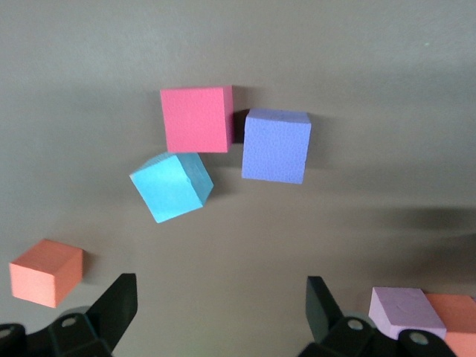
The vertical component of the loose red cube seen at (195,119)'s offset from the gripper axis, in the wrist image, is 11 centimeters up.
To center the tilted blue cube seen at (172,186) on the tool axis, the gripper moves 6 centimeters to the left and 5 centimeters up.
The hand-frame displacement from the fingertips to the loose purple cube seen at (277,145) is 4 centimeters to the right, 9 centimeters up and 11 centimeters forward.
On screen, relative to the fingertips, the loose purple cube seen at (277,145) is higher.
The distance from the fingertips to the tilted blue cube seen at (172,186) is 16 centimeters.
